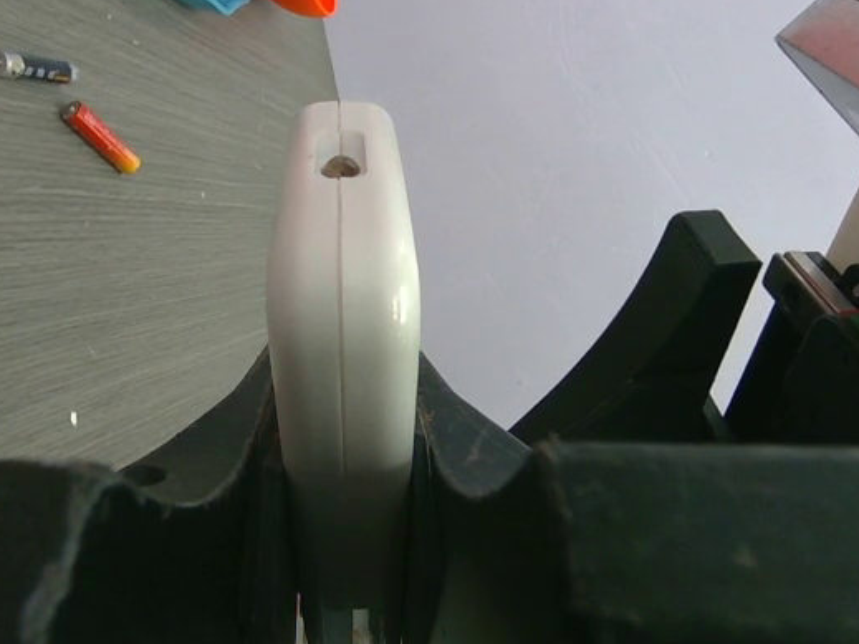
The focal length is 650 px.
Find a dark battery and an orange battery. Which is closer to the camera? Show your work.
Dark battery: pixel (2, 65), depth ~ 24.1 cm
Orange battery: pixel (75, 115), depth ~ 27.5 cm
Comparison: 24.1 < 27.5
Answer: dark battery
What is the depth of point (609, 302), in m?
0.716
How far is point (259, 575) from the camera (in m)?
0.068
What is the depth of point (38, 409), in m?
0.235
